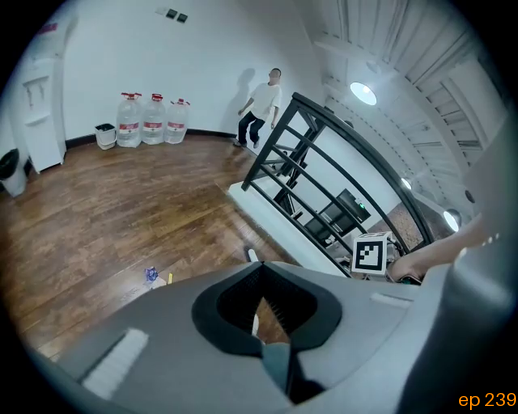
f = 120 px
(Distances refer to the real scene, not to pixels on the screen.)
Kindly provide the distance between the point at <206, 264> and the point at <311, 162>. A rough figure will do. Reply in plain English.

Measured point to point, the point at <206, 264> and the point at <311, 162> are 496 cm apart.

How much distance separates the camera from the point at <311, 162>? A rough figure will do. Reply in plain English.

The image puts the point at <311, 162> at a depth of 448 cm.

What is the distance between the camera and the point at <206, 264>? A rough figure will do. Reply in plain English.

Measured from the camera, the point at <206, 264> is 63 cm away.

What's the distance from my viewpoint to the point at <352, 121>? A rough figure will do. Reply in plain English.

The camera sees the point at <352, 121> at a depth of 357 cm.

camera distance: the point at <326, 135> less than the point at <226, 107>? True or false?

false

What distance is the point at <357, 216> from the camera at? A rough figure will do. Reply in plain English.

The point at <357, 216> is at a depth of 487 cm.

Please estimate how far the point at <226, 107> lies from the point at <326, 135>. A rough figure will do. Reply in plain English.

Between the point at <226, 107> and the point at <326, 135>, the distance is 367 cm.

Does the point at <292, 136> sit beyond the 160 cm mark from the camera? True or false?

true

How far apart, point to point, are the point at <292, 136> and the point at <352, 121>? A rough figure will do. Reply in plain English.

The 3D distance between the point at <292, 136> and the point at <352, 121> comes to 305 cm.

